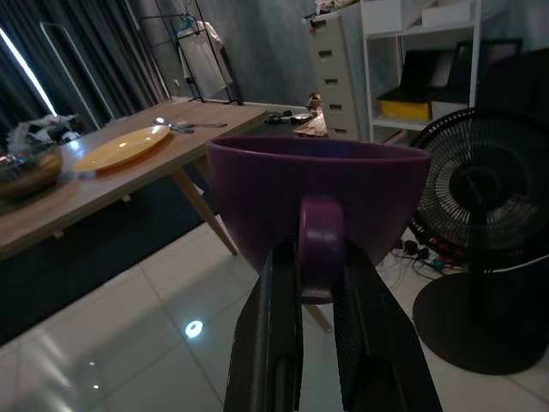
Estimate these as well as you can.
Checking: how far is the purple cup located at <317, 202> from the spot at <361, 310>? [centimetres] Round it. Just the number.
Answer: 3
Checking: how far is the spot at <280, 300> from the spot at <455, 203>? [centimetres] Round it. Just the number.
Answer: 77
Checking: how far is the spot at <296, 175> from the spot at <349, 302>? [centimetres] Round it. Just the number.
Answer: 4
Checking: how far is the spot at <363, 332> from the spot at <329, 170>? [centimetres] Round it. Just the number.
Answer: 5
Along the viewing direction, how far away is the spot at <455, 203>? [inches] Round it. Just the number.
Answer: 29
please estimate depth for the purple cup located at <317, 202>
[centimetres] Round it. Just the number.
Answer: 10
